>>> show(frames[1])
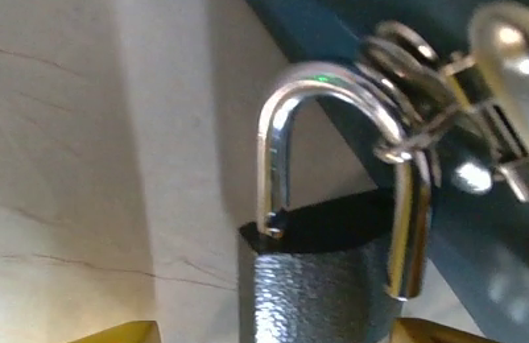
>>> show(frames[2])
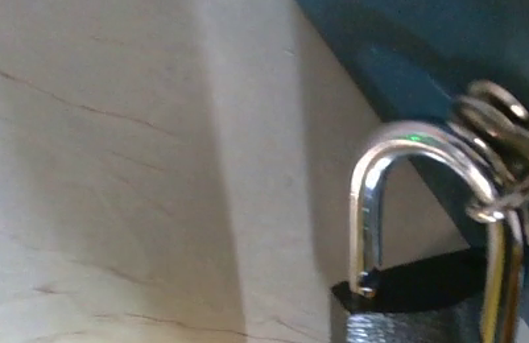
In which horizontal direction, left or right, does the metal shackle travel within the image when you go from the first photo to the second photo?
right
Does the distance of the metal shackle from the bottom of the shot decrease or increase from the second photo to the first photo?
increase
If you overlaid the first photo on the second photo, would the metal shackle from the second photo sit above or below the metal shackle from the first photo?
below
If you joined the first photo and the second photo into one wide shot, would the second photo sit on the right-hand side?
no
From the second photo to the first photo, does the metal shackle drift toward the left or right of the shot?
left
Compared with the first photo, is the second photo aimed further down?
no
